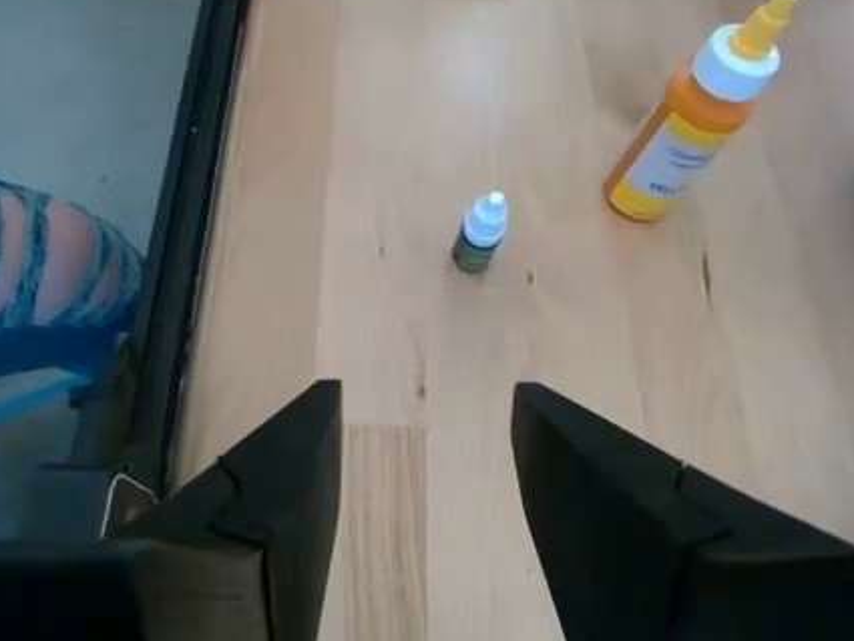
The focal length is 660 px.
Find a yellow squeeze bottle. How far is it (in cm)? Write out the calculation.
Position in the image: (694, 121)
Endpoints: (675, 73), (738, 129)
Size in pixels = √((738 - 675)² + (129 - 73)²) = 84 px
Physical size ≈ 3.4 cm
Depth = focal length × physical size / size in pixels = 660 × 3.4 / 84 = 26.7 cm
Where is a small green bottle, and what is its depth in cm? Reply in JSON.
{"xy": [481, 234], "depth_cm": 27.5}
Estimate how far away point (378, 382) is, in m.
0.28
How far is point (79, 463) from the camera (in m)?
0.21
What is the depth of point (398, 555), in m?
0.25
